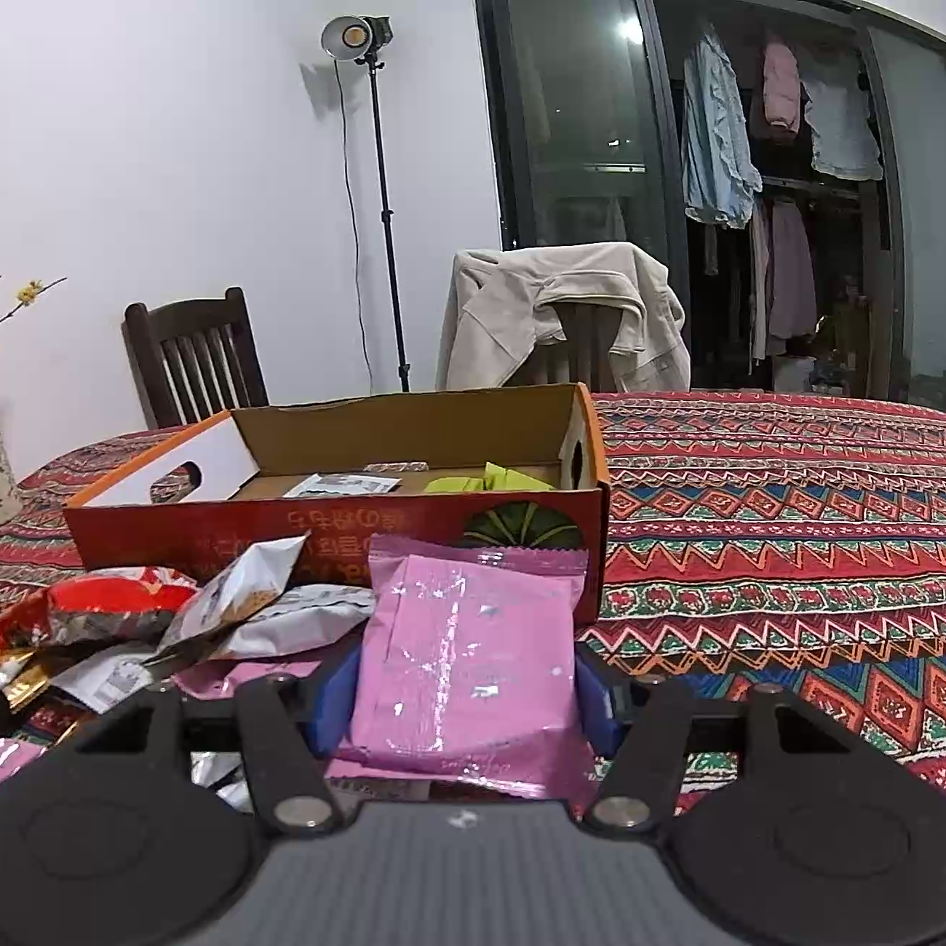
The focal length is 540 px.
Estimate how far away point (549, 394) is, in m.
0.427
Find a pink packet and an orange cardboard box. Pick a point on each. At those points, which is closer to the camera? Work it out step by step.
Pink packet: at (465, 674), depth ≈ 12.1 cm
Orange cardboard box: at (243, 458), depth ≈ 48.3 cm
Depths: 12.1 < 48.3
Answer: pink packet
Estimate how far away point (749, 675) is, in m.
0.204
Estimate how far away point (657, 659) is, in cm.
22.5
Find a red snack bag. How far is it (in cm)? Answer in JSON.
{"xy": [109, 602], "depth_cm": 20.3}
